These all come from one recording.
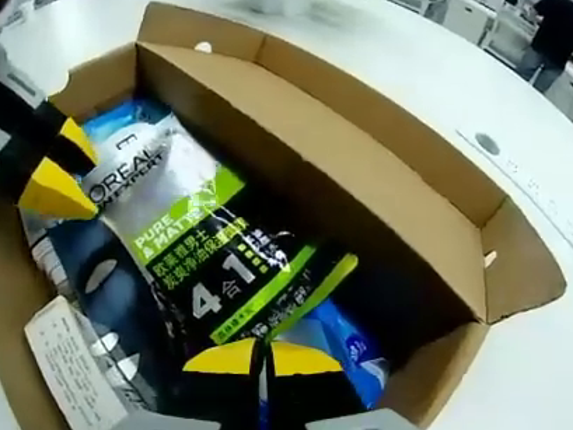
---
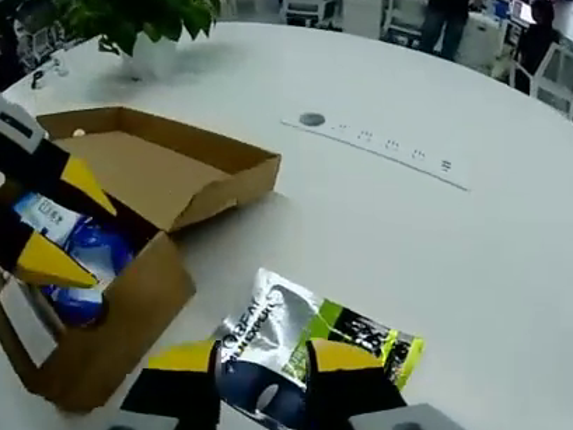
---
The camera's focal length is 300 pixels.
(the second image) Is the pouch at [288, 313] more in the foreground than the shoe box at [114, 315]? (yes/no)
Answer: No
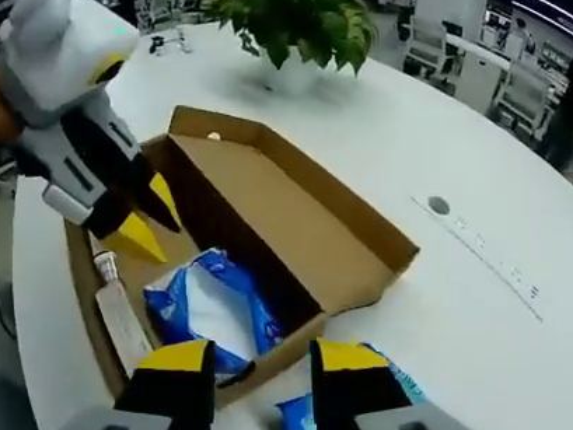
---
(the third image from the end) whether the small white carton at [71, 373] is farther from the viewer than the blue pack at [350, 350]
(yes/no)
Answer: No
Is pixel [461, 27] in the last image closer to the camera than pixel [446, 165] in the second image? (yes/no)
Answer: No
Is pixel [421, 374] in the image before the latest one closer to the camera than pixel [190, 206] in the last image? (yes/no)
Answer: Yes
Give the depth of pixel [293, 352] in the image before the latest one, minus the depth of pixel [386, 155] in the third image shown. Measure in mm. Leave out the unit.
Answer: -292
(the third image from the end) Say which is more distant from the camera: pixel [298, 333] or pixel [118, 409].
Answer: pixel [298, 333]
